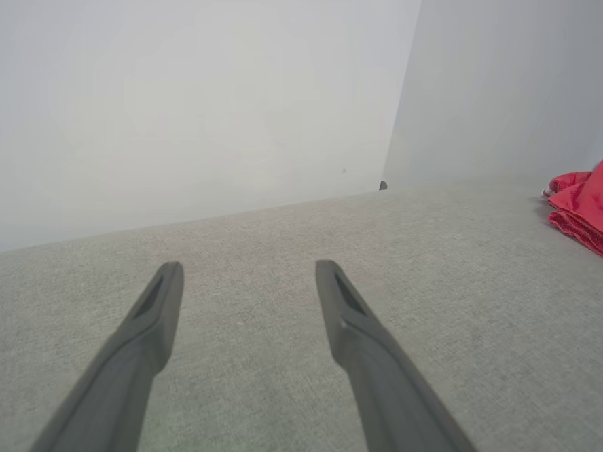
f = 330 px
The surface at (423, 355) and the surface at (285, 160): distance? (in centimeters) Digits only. 47.4
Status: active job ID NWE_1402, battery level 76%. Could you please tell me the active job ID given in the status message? The active job ID is NWE_1402.
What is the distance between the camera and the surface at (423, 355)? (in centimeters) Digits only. 20.0
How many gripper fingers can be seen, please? Two gripper fingers.
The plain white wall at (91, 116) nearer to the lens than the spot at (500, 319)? no
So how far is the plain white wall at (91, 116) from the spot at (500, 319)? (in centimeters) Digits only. 50.8
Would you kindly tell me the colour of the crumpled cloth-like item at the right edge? The crumpled item is red.
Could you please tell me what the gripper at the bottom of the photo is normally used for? It is normally used for grasping and holding objects.
